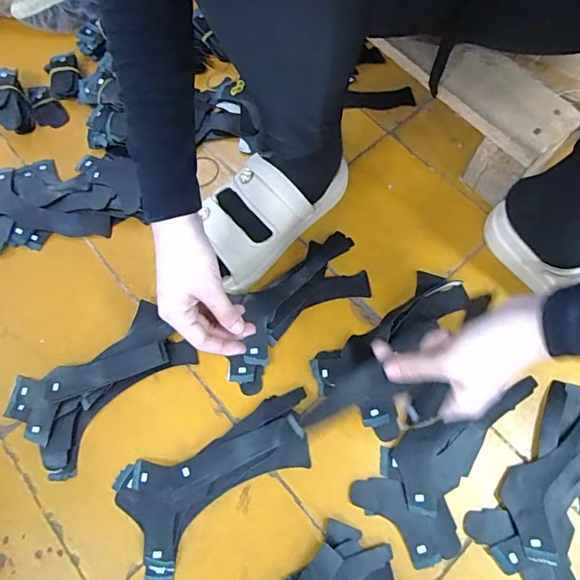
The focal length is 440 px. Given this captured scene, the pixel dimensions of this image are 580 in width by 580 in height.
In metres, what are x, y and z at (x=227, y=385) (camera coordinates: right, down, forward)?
(-0.070, 0.106, 0.492)

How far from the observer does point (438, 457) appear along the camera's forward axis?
453 mm

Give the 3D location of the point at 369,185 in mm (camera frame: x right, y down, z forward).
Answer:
(106, -139, 579)

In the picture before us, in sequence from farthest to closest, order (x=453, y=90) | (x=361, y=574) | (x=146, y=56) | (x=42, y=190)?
1. (x=42, y=190)
2. (x=453, y=90)
3. (x=361, y=574)
4. (x=146, y=56)

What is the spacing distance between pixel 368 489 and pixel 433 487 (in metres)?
0.065

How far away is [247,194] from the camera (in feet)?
1.594

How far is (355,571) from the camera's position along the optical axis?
1.369ft

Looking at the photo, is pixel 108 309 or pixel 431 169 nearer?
pixel 108 309

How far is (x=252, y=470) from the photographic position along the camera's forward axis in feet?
1.499

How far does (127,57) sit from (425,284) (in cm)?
38.3

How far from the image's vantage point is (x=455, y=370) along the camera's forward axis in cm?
33.0

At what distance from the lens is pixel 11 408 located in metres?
0.485

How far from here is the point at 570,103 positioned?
0.479 m

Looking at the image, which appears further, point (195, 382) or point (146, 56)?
point (195, 382)

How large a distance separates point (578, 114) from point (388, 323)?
0.311 meters

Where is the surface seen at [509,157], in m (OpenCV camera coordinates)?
(0.244, -0.147, 0.482)

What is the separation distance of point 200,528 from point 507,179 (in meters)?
0.505

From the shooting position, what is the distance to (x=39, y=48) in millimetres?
666

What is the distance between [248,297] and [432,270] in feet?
0.742

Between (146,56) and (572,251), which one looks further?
(572,251)

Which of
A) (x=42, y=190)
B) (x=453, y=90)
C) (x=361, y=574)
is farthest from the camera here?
(x=42, y=190)

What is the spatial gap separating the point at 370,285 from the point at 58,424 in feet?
1.243

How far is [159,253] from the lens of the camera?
382mm
